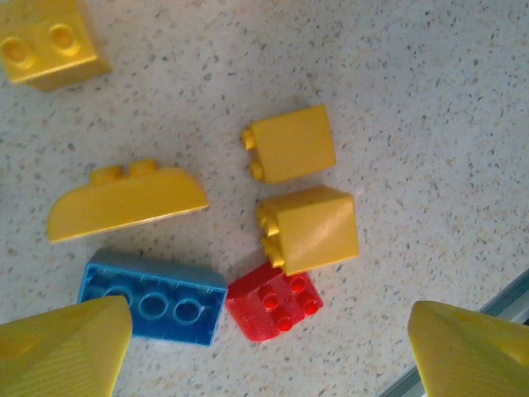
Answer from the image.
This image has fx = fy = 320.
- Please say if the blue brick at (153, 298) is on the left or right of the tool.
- Left.
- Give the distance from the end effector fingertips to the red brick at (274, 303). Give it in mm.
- 71 mm.
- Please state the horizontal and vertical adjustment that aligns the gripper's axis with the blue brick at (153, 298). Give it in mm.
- 55 mm to the left, 38 mm down.
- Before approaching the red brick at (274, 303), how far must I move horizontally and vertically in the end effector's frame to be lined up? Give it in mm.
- 3 mm to the right, 48 mm down.
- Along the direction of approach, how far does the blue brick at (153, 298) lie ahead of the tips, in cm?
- 4.5 cm.
